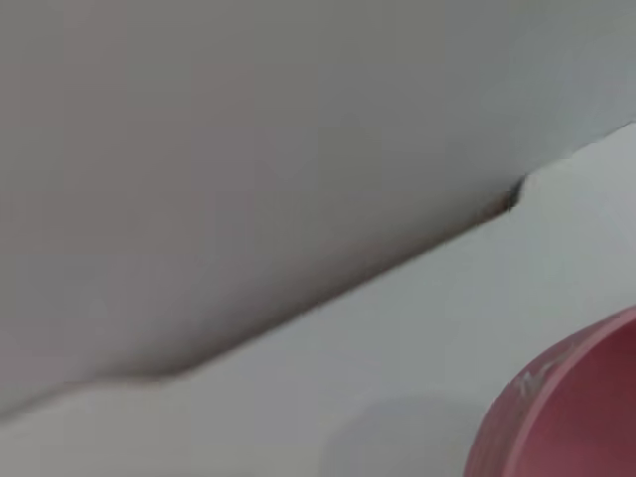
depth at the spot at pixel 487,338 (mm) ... 383
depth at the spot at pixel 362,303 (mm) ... 398
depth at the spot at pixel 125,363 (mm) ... 355
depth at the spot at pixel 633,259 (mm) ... 450
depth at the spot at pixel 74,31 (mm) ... 209
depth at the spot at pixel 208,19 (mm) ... 234
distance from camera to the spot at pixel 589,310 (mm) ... 407
